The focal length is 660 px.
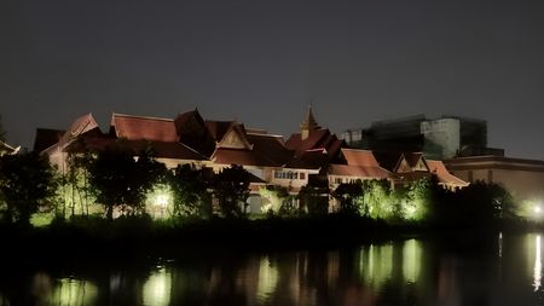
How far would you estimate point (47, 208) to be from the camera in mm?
38274

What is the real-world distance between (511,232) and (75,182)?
141ft

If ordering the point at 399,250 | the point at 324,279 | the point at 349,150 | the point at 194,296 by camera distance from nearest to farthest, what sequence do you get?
the point at 194,296, the point at 324,279, the point at 399,250, the point at 349,150

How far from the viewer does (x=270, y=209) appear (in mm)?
45781

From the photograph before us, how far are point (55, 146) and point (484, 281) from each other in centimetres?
3013

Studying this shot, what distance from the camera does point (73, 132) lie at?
47.3 meters

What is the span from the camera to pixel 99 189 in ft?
118

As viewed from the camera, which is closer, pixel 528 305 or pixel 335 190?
pixel 528 305

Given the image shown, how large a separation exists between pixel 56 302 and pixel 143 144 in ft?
77.3

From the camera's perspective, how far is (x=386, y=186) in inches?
2112

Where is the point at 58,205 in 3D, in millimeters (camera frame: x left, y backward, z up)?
(11690, -36740, -2849)

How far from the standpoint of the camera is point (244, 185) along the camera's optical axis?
4196 centimetres

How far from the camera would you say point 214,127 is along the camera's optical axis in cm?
5131

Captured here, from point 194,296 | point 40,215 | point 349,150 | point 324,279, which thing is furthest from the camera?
point 349,150

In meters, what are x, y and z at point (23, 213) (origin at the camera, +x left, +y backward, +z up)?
(12.33, -33.32, -3.00)

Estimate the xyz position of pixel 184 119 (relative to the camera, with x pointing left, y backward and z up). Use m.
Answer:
(6.59, -50.11, 2.55)

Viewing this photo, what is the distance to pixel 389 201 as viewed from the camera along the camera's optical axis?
53.9 m

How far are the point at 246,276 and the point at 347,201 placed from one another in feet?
72.5

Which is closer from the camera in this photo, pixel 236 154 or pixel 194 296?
pixel 194 296

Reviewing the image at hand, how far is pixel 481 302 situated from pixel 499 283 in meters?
5.33

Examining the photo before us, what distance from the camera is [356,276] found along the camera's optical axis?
99.9 ft

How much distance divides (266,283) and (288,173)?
25.4m

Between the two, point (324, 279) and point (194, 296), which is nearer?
point (194, 296)
